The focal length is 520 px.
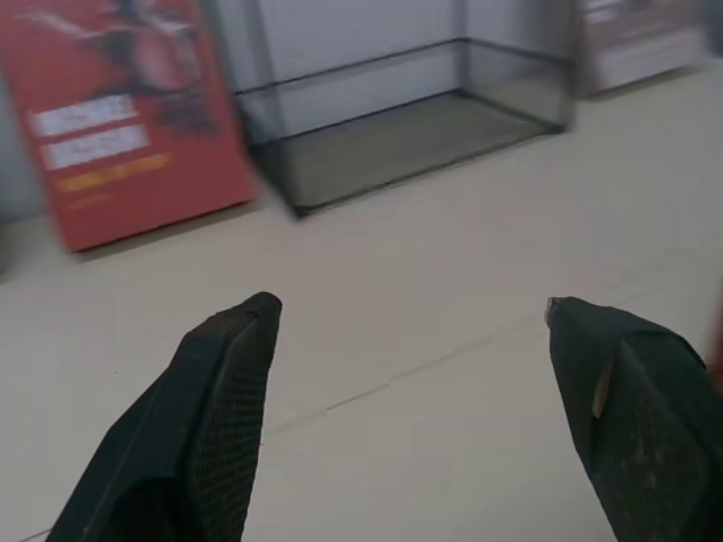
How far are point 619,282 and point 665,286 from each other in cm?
2.6

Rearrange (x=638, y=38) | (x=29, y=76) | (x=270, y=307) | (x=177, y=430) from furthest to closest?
(x=638, y=38)
(x=29, y=76)
(x=270, y=307)
(x=177, y=430)

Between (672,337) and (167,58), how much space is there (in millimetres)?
494

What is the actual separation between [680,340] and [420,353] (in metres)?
0.241

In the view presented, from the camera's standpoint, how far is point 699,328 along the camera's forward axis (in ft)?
0.920

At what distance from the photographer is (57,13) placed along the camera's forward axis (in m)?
0.440

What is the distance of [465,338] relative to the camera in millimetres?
313

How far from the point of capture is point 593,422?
0.082m

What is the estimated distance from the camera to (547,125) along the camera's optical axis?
1.763ft

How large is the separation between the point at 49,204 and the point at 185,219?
11.7 centimetres

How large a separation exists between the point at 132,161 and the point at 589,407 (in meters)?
0.479

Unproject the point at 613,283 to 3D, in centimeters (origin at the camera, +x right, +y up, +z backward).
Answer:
(16.1, -0.8, -32.7)

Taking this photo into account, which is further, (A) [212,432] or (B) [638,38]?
(B) [638,38]

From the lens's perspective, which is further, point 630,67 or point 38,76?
point 630,67

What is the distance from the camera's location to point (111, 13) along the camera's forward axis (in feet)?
1.475

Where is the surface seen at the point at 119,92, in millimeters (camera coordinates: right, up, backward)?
(-216, 160, -461)

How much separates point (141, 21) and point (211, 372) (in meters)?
0.485

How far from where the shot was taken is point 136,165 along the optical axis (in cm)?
47.7

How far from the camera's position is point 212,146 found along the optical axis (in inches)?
19.28

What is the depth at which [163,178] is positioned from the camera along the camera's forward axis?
48.5 centimetres

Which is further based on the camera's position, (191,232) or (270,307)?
(191,232)

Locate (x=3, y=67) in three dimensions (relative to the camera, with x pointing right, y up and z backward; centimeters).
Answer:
(-30.4, 17.3, -43.9)

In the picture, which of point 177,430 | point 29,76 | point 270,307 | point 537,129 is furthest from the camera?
point 537,129
